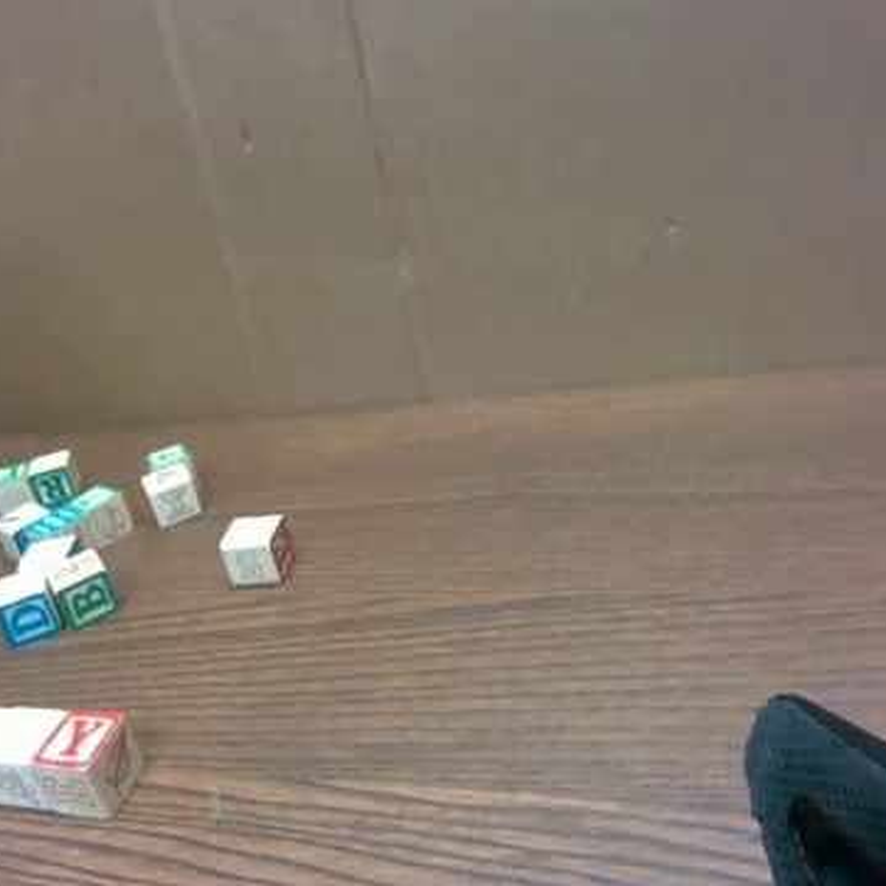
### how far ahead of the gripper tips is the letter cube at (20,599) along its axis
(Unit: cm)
30.0cm forward.

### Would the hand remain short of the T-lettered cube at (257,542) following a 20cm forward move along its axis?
Yes

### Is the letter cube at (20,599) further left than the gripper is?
Yes

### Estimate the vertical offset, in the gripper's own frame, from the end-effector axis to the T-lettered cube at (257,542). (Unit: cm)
17.1cm down.

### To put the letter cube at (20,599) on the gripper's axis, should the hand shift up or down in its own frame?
Down.

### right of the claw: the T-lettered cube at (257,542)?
No

